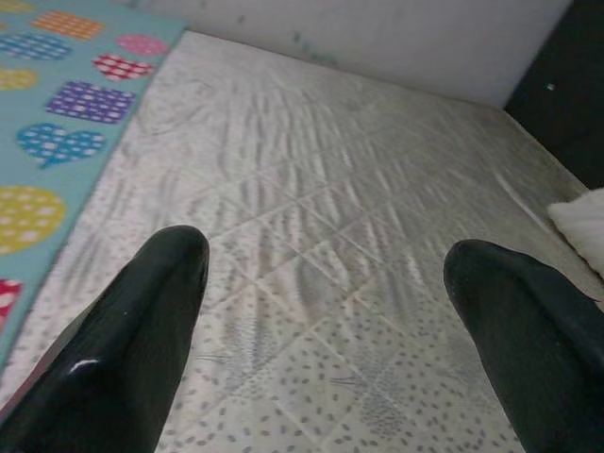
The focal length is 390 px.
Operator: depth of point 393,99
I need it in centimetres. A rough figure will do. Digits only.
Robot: 126
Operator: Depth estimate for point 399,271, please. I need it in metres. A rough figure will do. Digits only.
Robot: 0.64
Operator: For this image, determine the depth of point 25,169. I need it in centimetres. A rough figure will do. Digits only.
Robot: 58
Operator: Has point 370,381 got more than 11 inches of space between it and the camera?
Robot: yes
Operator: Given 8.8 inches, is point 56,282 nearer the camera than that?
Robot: no
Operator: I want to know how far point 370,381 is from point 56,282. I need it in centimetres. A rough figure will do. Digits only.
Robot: 40
